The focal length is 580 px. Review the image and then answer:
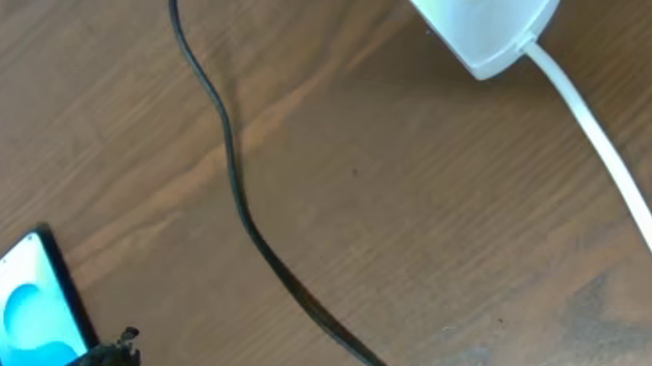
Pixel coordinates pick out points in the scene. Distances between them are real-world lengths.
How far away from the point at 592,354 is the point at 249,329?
0.643ft

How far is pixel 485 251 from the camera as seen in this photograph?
0.995 feet

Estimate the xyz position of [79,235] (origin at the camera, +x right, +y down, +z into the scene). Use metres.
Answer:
(-0.169, 0.036, 0.425)

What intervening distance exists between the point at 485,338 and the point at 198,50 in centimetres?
26.4

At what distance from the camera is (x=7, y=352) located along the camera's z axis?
0.43 m

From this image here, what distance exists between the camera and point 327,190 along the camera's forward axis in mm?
348

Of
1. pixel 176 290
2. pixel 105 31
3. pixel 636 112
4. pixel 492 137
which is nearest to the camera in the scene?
pixel 636 112

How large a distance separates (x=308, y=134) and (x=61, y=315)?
0.21 metres

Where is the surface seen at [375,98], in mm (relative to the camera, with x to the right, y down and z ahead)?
(31, -50, 343)

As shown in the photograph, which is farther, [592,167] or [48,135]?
[48,135]

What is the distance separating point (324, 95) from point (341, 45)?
33 millimetres

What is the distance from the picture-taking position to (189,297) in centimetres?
38.0

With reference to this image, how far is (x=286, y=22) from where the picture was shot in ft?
1.24

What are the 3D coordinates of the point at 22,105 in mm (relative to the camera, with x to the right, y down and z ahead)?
(-228, -59, 468)

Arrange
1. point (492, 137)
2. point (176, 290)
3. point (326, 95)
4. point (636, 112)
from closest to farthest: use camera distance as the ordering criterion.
point (636, 112) → point (492, 137) → point (326, 95) → point (176, 290)

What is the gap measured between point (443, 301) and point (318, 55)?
6.61 inches

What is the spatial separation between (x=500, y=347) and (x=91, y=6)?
1.241 ft

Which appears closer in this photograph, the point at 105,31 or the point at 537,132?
the point at 537,132

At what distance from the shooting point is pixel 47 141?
45.2 cm

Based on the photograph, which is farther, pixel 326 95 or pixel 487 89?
pixel 326 95

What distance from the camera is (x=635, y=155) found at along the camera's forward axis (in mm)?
276

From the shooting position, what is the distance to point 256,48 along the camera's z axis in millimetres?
384

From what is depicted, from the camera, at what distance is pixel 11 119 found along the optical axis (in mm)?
470
